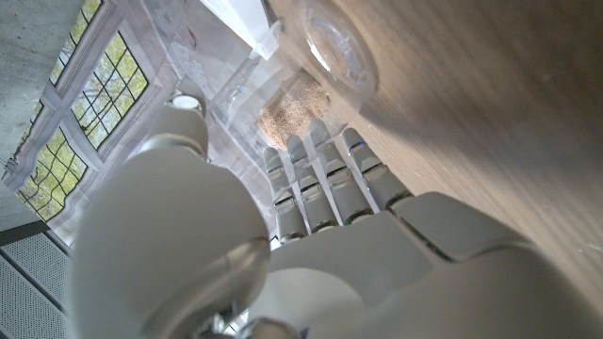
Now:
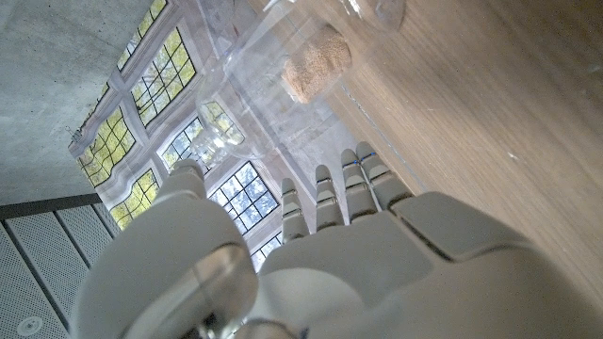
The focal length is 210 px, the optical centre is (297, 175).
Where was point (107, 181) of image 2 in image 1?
[62, 213]
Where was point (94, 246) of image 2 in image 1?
[57, 277]
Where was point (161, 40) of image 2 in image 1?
[101, 47]
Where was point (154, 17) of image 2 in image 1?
[88, 19]
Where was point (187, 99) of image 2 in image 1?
[142, 114]
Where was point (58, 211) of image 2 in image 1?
[3, 246]
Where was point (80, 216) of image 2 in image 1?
[31, 246]
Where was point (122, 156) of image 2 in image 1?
[74, 184]
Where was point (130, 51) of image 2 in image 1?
[64, 61]
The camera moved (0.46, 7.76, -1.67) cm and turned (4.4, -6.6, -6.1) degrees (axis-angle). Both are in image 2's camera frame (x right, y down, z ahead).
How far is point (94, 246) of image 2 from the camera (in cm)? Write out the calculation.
Same point in image 1: (57, 277)
Lens distortion: small, but non-square pixels can throw off triangulation
Estimated depth ≈ 132.6 cm
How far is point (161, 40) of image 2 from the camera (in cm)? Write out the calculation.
Same point in image 1: (101, 47)
Lens distortion: small, but non-square pixels can throw off triangulation
Estimated depth ≈ 74.6 cm
